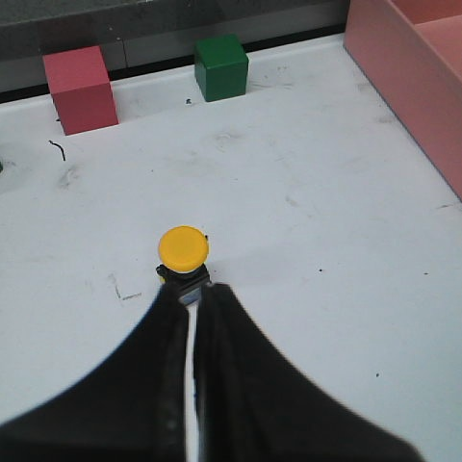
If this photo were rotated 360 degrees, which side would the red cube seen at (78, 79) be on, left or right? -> left
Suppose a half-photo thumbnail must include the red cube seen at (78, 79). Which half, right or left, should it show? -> left
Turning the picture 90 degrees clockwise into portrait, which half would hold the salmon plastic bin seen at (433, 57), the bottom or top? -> bottom
